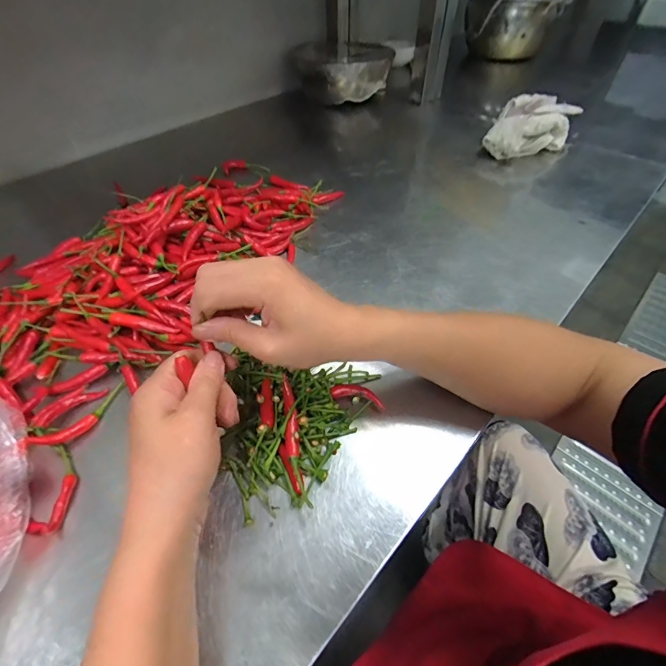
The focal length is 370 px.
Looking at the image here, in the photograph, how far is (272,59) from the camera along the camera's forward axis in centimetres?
88.6

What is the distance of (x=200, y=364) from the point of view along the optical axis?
0.262 metres

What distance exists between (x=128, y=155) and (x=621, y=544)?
1.098 m

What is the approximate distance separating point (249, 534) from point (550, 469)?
1.682 feet

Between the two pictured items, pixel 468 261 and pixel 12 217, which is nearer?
pixel 468 261

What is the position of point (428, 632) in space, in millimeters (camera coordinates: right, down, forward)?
(134, 419, 516)

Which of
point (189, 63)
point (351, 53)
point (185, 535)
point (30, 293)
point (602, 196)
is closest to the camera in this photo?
point (185, 535)

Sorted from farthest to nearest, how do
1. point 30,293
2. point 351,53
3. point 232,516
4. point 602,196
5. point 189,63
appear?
point 351,53 > point 189,63 > point 602,196 > point 30,293 > point 232,516

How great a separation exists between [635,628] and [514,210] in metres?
0.531

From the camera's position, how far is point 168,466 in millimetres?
208

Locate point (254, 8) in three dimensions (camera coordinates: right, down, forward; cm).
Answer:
(-17.4, -72.0, 81.7)

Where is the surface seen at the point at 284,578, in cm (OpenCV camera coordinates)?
(-3.4, 17.2, 25.8)

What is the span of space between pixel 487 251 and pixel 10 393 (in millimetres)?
557

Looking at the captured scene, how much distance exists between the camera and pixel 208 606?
9.76 inches

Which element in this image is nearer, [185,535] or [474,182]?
[185,535]

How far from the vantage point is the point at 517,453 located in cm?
60.0

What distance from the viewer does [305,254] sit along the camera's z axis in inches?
19.30

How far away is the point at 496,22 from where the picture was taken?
108.4 cm

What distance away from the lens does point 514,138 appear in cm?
65.2

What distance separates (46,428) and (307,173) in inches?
29.87

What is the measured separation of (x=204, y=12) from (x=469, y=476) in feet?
3.572

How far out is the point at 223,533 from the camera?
0.275 m

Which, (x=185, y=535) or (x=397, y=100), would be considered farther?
(x=397, y=100)
